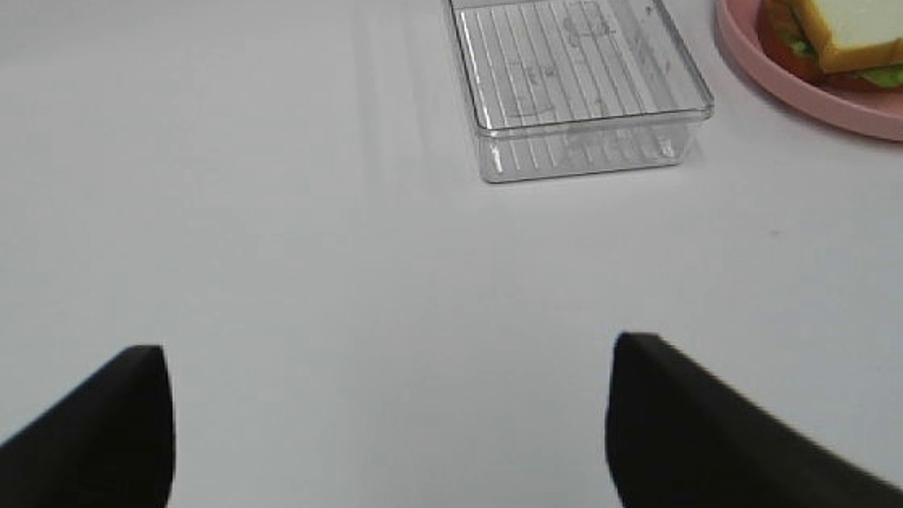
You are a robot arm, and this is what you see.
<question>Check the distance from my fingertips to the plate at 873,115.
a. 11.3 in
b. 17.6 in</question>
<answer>b.</answer>
